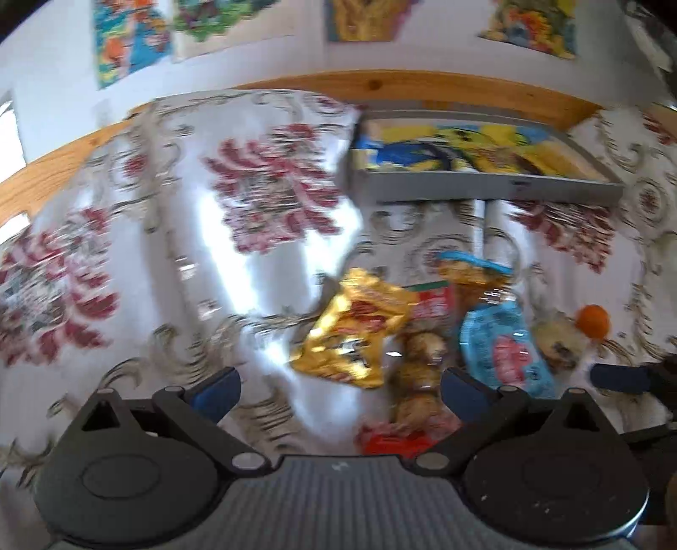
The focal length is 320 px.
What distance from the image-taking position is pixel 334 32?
42.3 centimetres

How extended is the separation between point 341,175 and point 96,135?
0.424m

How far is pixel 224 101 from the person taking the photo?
0.333 metres

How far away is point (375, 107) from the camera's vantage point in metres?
0.459

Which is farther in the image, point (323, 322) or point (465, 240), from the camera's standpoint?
point (465, 240)

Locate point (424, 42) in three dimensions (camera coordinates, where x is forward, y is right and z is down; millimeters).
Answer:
(423, 152, -462)

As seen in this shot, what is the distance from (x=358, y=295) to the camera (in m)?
0.252

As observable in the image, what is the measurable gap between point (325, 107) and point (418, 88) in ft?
0.597

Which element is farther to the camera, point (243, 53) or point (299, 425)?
point (243, 53)

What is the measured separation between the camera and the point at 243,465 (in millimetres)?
58

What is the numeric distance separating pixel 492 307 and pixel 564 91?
595 mm

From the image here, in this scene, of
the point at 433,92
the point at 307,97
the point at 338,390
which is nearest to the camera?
the point at 338,390

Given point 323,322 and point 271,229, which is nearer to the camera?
point 323,322

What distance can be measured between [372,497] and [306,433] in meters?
0.118

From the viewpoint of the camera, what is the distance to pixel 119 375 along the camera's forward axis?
0.571ft

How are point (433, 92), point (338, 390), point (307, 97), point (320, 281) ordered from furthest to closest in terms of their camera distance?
point (433, 92), point (307, 97), point (320, 281), point (338, 390)

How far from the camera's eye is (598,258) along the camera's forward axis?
0.813ft

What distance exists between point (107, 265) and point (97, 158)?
17.0cm

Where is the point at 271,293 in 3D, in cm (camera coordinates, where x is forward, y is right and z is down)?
(24.8, -5.6, 0.0)

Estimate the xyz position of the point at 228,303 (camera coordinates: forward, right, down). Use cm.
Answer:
(20.5, -7.7, 0.6)

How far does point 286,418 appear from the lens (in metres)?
0.161

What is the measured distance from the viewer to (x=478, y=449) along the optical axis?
0.204ft

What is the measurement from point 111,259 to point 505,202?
15.94 inches
